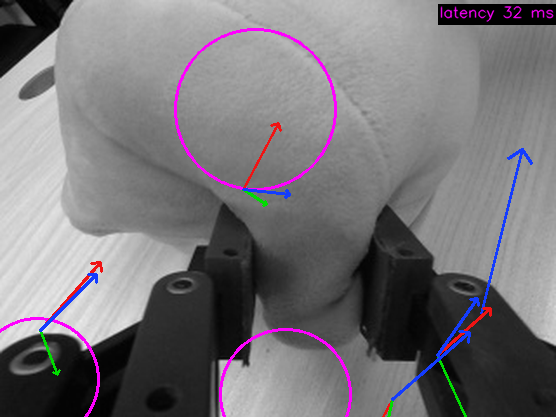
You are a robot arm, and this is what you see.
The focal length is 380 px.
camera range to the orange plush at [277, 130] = 0.069 meters
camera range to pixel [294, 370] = 0.124 meters
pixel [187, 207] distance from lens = 0.094 meters
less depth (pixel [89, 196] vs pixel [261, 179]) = pixel [261, 179]
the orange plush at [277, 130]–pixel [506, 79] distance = 0.151 meters
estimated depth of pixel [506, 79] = 0.170 meters
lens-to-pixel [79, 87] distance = 0.073 meters
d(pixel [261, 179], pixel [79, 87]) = 0.041 meters
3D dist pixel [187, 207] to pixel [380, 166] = 0.048 meters
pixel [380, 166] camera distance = 0.073 meters
